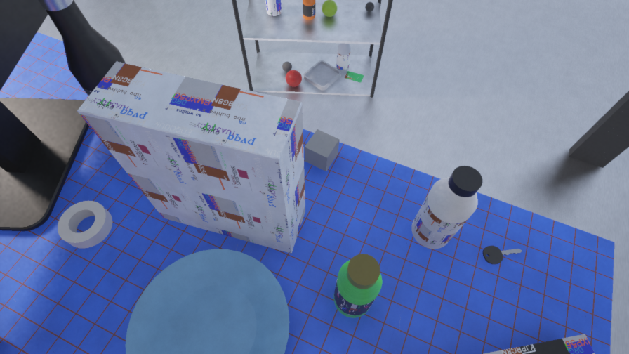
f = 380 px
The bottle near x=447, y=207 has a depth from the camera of 396 mm.
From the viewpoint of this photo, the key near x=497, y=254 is 472 mm away.
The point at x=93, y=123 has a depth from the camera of 326 mm.
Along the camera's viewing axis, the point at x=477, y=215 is 502 mm out.
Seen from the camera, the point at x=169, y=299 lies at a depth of 435 mm.
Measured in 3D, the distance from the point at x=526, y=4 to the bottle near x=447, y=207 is 2339 mm.
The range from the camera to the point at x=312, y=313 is 437 mm.
